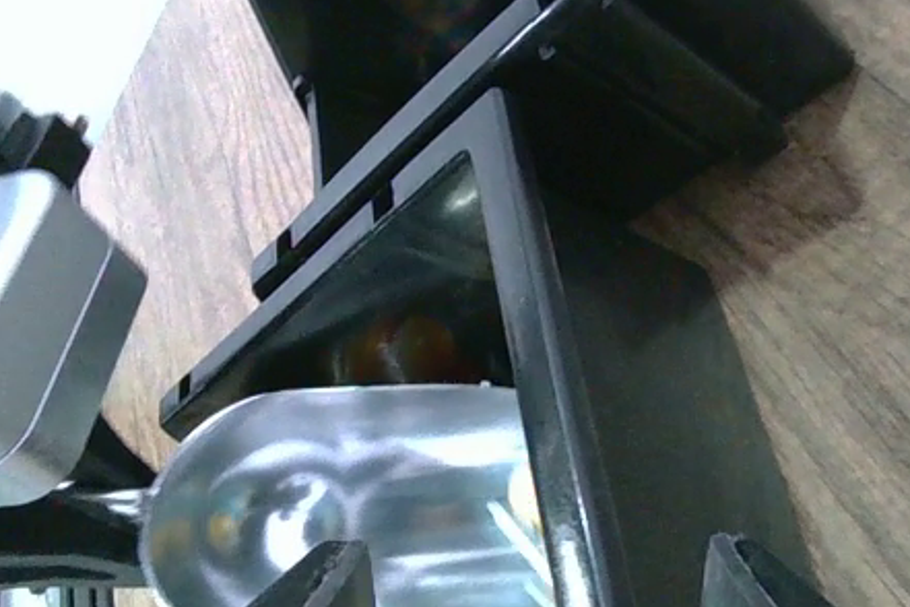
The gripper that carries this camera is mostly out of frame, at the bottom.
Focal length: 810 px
Estimate the distance between the fingertips and the silver metal scoop near [393, 467]. (Unit: cm)
=> 9.9cm
